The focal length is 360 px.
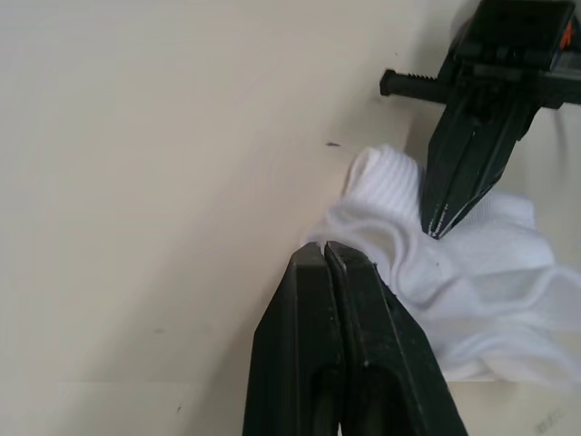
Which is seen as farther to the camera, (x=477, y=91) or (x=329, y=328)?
(x=477, y=91)

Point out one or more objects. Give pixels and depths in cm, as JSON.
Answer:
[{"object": "socks", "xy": [472, 273], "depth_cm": 13.8}]

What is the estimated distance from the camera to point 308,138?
0.200 metres

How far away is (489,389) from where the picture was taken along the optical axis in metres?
0.124

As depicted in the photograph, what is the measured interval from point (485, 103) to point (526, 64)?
1.9cm

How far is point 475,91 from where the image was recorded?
154 millimetres

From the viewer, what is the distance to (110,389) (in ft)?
0.400

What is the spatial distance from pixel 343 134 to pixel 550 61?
0.319 feet

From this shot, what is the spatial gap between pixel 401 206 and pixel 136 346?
0.379 ft

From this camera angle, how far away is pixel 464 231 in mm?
147

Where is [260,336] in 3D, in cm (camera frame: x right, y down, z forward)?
(-0.5, 2.2, 6.6)

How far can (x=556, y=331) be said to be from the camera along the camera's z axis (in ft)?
0.437

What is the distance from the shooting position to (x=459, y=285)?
0.131 m

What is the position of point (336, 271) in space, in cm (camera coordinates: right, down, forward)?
(1.0, 1.2, 7.6)

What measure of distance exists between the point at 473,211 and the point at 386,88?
86mm

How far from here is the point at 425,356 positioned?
0.061 m

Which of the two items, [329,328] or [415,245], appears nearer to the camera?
[329,328]

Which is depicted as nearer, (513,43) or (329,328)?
(329,328)
